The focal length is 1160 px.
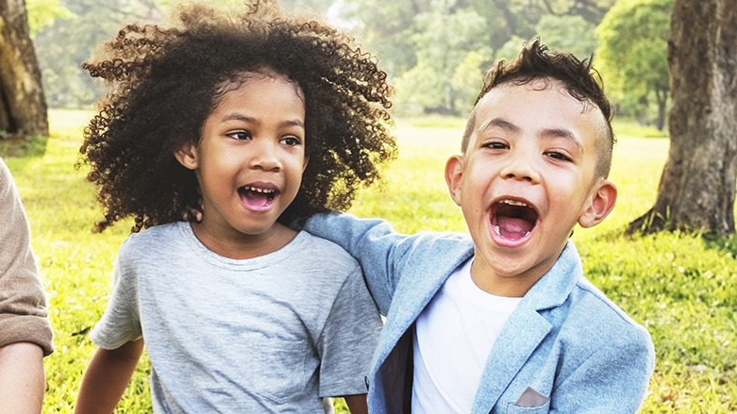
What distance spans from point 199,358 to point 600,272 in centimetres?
452

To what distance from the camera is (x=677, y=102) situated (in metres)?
8.42

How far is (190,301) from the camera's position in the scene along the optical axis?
2843mm

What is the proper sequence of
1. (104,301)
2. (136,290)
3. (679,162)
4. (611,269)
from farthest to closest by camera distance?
(679,162), (611,269), (104,301), (136,290)

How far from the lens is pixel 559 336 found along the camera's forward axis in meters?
2.49

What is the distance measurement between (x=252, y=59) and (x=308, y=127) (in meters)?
0.25

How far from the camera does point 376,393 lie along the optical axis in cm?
266

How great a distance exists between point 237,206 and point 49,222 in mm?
5591

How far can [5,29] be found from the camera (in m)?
12.7

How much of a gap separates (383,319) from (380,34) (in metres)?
61.9

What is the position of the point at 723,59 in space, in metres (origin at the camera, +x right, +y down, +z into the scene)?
(2.35, -0.98, 8.37)

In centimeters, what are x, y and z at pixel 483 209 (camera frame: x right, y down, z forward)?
(24, 1, 260)

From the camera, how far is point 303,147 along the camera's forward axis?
3.01 m

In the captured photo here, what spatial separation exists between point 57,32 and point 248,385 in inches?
2361

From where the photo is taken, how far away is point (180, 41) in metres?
3.17

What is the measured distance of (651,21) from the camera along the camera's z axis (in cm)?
3580

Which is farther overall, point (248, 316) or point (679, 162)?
point (679, 162)

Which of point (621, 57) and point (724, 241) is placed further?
point (621, 57)

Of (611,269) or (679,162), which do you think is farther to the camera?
(679,162)

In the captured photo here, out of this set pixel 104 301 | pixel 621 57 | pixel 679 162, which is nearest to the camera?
pixel 104 301

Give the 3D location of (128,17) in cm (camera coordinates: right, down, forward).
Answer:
(-1263, -1001, 6073)

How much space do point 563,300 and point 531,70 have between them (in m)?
0.54

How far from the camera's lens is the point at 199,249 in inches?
115
